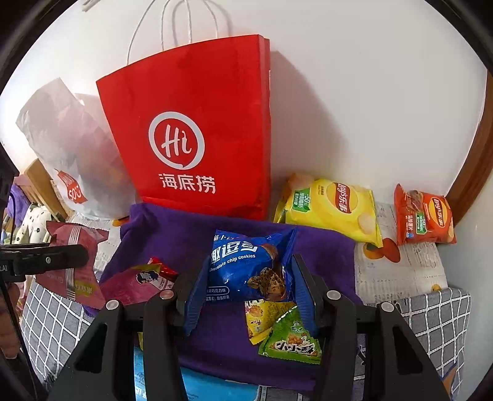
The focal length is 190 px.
**Question:** how far away is the blue chocolate chip cookie packet seen at (249, 269) from the camera in this shot
A: 19.5 centimetres B: 68.6 centimetres C: 10.4 centimetres D: 36.5 centimetres
**Answer:** C: 10.4 centimetres

**Question:** How wide should I open the fingers to get around the blue chocolate chip cookie packet seen at (249, 269)?
A: 11.3 centimetres B: 4.8 centimetres C: 17.2 centimetres D: 7.4 centimetres
**Answer:** B: 4.8 centimetres

**Question:** The pink packet seen at (96, 236) is how far from the camera?
A: 33.3 centimetres B: 22.0 centimetres C: 14.5 centimetres
**Answer:** C: 14.5 centimetres

**Question:** Report the depth value at the red paper bag.
A: 18.3 centimetres B: 10.4 centimetres
**Answer:** A: 18.3 centimetres

